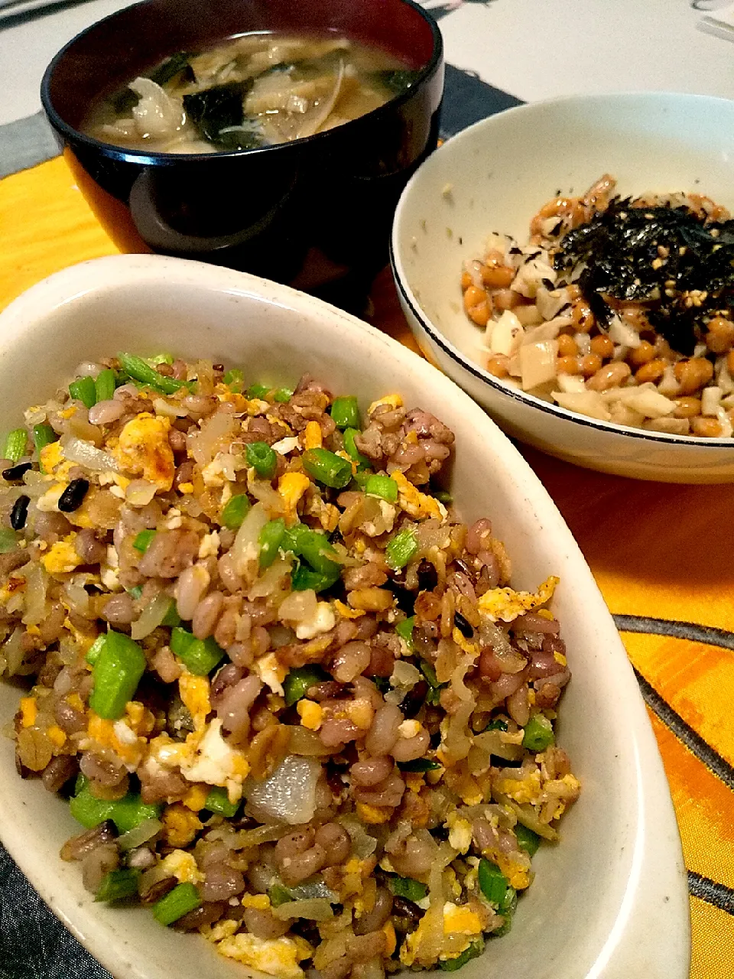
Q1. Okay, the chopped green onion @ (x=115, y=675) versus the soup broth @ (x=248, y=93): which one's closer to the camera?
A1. chopped green onion

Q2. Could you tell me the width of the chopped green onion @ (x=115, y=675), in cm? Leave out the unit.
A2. 0.9

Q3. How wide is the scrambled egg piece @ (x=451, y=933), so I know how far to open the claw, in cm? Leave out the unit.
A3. 1.0

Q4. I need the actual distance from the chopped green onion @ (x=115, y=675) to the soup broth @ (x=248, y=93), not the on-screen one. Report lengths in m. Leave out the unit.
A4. 0.179

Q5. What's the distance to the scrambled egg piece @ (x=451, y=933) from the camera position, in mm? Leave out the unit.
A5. 202

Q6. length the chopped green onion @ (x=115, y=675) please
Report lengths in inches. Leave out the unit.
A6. 0.6

